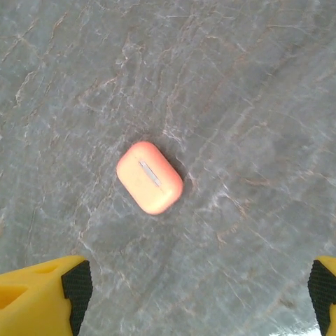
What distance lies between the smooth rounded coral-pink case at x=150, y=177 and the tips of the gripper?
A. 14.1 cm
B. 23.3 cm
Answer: A. 14.1 cm
